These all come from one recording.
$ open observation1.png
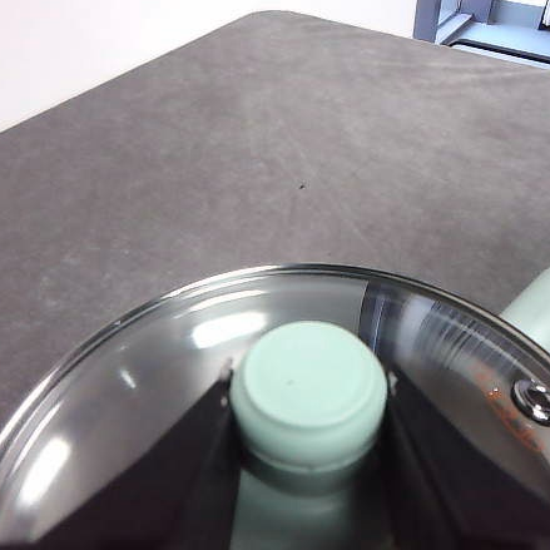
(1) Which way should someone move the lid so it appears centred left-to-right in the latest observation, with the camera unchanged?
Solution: Right.
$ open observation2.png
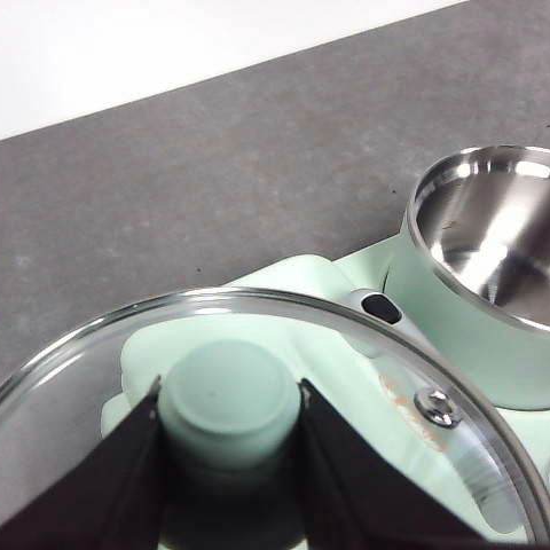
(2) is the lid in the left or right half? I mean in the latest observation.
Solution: Right.
